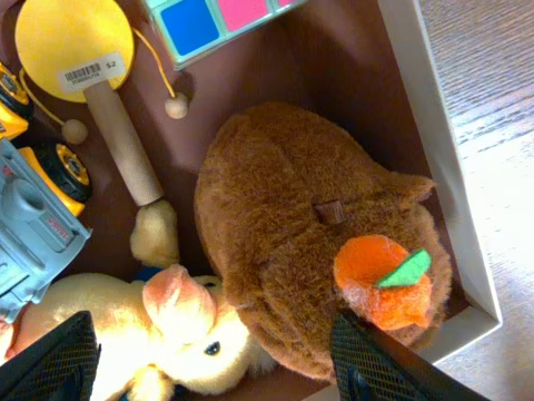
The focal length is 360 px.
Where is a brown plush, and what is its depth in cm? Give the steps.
Position in the image: (306, 235)
Opposite edges: (223, 280), (420, 176)
Span in pixels = √((420 − 223)² + (280 − 176)²) = 223 px
Actual span ≈ 7.2 cm
Distance from the camera = focal length × actual span / span in pixels = 360 × 7.2 / 223 = 11.6 cm
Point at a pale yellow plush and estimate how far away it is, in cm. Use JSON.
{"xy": [185, 335], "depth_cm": 13.6}
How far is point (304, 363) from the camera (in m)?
0.110
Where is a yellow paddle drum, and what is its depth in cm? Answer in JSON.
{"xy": [75, 46], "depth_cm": 15.3}
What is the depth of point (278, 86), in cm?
17.9
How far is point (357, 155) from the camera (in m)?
0.123
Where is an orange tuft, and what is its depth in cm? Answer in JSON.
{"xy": [383, 283], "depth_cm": 8.3}
